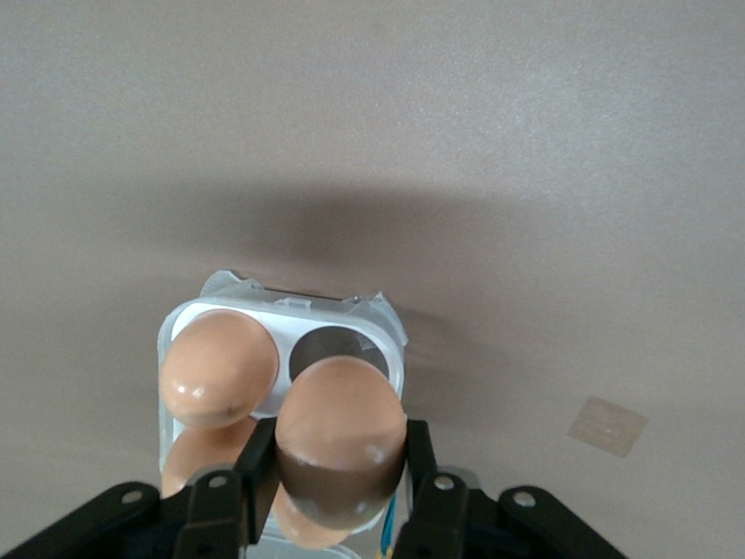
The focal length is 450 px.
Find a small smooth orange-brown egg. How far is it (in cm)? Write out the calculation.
Position in the image: (221, 363)
Edges: (173, 414), (262, 326)
Apparent span = sqrt((262 - 173)^2 + (414 - 326)^2) = 125 px
Actual span: about 4.5 cm
Distance from the camera = focal length * actual span / apparent span = 450 * 4.5 / 125 = 16.2 cm
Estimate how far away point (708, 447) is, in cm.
20.3
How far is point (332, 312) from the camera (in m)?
0.184
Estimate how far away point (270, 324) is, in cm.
18.4
